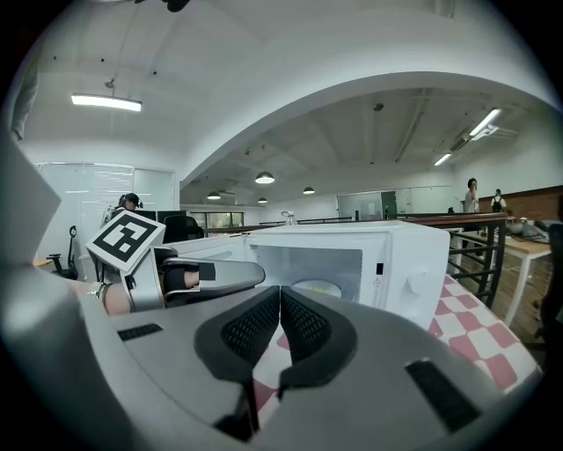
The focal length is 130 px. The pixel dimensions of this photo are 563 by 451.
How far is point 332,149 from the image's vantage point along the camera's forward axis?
403.4 cm

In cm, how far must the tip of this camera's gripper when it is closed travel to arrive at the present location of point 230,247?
24.4

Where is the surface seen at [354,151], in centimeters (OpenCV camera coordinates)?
(253.6, -258.2, 401.1)

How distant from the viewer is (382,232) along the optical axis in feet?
0.638

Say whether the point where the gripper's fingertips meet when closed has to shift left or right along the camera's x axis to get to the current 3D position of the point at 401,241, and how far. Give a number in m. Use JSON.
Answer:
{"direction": "right", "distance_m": 0.184}

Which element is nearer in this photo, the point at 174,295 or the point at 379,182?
the point at 174,295

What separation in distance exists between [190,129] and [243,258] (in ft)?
13.131

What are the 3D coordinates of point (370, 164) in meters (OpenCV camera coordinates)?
(3.605, -2.438, 4.555)

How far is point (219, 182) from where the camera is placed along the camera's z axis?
5428mm

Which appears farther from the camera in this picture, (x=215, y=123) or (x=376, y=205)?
(x=376, y=205)

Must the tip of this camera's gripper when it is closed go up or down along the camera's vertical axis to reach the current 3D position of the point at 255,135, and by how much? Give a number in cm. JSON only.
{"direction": "up", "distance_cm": 118.1}

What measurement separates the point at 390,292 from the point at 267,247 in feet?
1.213

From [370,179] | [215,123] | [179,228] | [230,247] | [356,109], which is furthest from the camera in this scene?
[370,179]

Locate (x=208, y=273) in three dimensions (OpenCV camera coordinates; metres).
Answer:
(-0.069, 0.046, 0.110)

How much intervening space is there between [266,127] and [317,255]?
5.080 ft

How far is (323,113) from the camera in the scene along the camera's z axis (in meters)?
2.484

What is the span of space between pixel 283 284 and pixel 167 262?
0.420m

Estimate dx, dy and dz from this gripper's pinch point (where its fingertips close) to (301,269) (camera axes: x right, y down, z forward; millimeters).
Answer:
(90, 143, 451)

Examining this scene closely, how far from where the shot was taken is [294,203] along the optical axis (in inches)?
238.23

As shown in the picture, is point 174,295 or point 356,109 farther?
point 356,109

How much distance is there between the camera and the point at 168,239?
2.978ft

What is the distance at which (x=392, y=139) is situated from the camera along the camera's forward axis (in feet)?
9.871

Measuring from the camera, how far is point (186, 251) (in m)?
0.230

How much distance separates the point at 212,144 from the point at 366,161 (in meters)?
5.485

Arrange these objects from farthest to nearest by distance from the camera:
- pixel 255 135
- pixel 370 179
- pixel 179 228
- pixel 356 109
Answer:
pixel 370 179
pixel 356 109
pixel 255 135
pixel 179 228

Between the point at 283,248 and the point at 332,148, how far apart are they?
4.677m

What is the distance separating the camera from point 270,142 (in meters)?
3.529
